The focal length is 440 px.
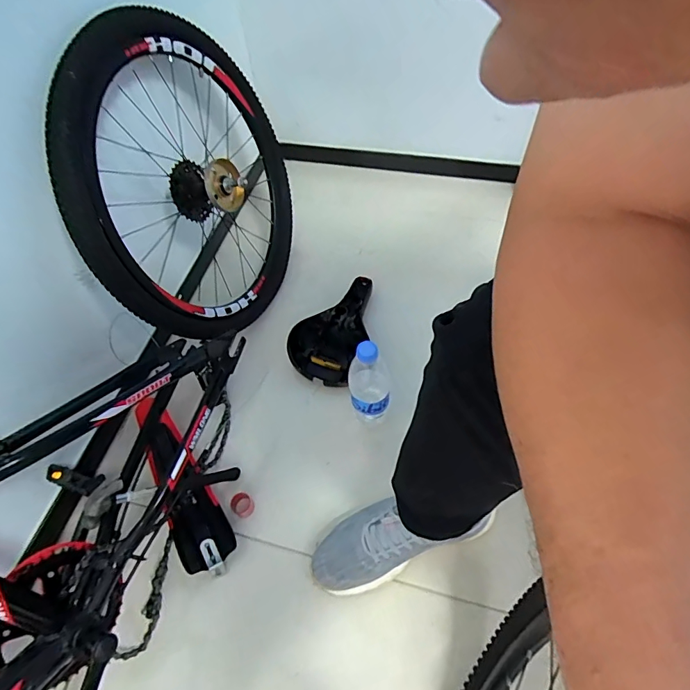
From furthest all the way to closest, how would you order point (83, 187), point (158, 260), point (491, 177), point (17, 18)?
point (491, 177), point (158, 260), point (83, 187), point (17, 18)

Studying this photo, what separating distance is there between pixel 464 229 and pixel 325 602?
86.4 centimetres

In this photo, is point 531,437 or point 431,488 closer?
point 531,437

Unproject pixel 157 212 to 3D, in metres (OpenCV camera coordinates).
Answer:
(-0.289, -0.204, 0.667)

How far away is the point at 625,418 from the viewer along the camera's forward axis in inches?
7.03

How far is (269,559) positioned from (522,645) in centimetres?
35.6

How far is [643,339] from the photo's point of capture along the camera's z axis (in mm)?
181

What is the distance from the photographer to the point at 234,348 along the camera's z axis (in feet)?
2.21

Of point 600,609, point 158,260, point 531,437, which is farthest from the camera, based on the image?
point 158,260

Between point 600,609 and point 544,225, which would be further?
point 544,225

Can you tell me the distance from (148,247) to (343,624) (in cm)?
61.5

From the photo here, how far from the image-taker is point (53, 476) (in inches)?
25.63

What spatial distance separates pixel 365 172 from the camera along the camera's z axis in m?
1.11

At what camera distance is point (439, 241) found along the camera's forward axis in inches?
43.63

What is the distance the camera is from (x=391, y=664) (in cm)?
59.8

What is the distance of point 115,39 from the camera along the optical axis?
572 millimetres

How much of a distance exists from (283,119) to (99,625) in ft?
3.48

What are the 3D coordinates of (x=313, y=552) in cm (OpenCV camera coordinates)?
(-4.9, 31.5, 67.7)

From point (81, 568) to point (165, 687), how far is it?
20.0 centimetres

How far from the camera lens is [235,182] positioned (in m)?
0.74

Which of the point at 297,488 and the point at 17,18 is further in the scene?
the point at 297,488

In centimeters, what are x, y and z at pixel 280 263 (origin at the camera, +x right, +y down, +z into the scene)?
(-14.0, -17.6, 94.3)

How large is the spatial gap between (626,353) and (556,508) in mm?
69
